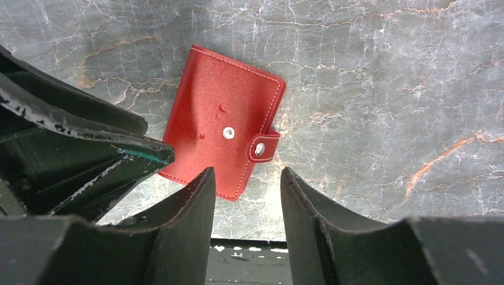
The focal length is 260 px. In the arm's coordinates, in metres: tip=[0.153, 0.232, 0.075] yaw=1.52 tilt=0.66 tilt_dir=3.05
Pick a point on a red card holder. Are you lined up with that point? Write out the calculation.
Red card holder: pixel (219, 136)
Going straight down, the gripper lands at: (247, 154)
Offset right in the picture ≈ -0.021 m
Offset up in the picture ≈ 0.012 m
Picture right, in the arm's axes = (cos(yaw), sin(yaw)) = (cos(1.52), sin(1.52)) = (0.051, 0.999)
Picture up, in the arm's axes = (-sin(yaw), cos(yaw)) = (-0.999, 0.051)
Move = offset right * picture right + offset up * picture up = -0.021 * (0.051, 0.999) + 0.012 * (-0.999, 0.051) = (-0.013, -0.020) m
Goal = tip + move = (0.153, 0.232) + (-0.013, -0.020) = (0.140, 0.212) m
Distance to move = sqrt((-0.013)^2 + (-0.020)^2) = 0.024 m
Lined up (within 0.02 m)? 0.024 >= 0.02, so no
